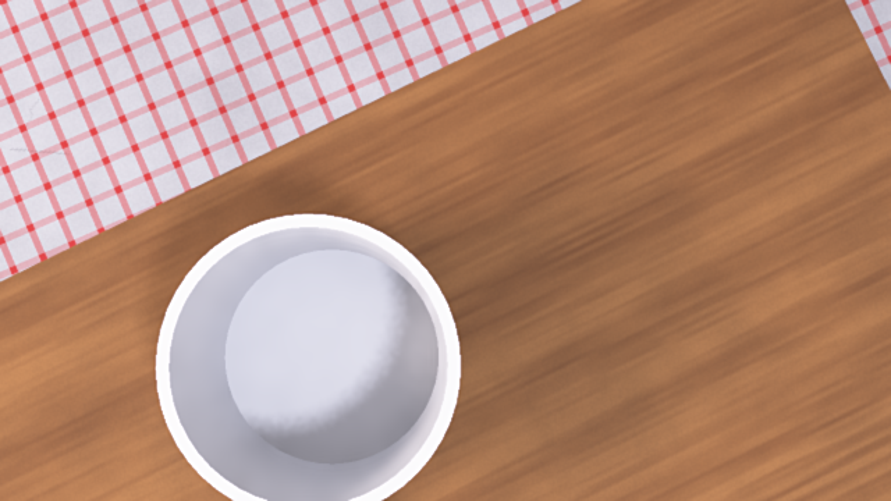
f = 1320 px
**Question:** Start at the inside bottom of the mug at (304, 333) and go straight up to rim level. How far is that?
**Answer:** around 79 millimetres

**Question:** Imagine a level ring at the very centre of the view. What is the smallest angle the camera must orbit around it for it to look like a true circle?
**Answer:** around 3°

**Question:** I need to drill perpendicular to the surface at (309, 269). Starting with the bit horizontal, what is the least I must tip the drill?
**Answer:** around 90°

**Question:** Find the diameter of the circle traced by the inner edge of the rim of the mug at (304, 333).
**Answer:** around 81 millimetres

